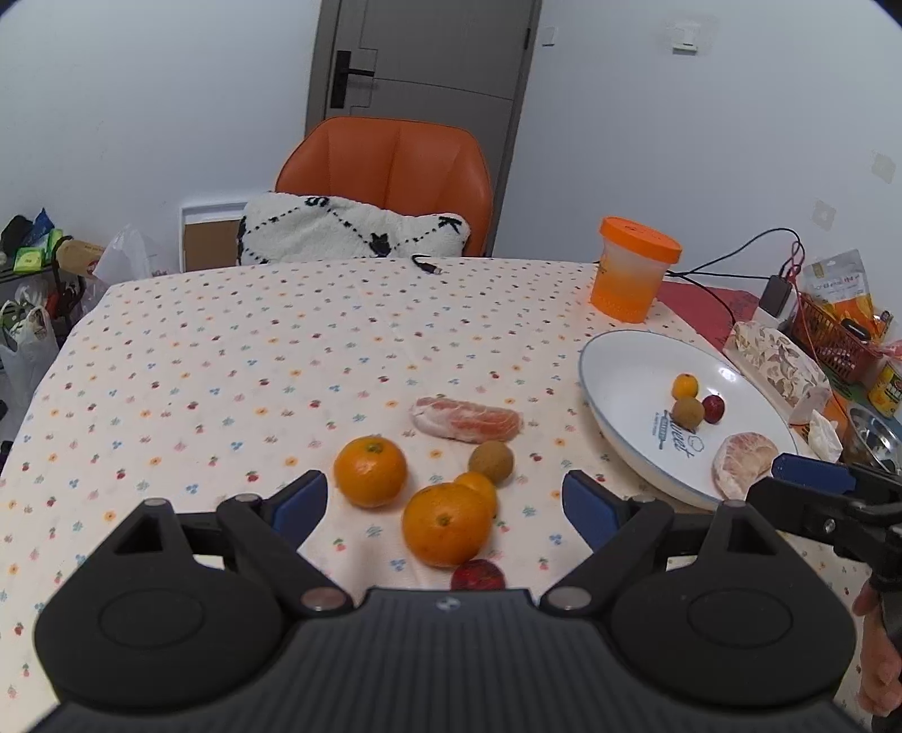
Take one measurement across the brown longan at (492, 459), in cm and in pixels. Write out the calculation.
Actual span ≈ 2.6 cm
Endpoints: (474, 450), (513, 470)
Span in the image = sqrt((513 - 474)^2 + (470 - 450)^2) = 44 px
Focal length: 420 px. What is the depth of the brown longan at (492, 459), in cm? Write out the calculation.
Depth = focal length * actual span / span in the image = 420 * 2.6 / 44 = 24.8 cm
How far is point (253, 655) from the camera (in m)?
0.044
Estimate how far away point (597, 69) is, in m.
1.097
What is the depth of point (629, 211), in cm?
113.9
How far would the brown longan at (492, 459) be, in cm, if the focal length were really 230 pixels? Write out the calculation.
Depth = focal length * actual span / span in the image = 230 * 2.6 / 44 = 13.6 cm
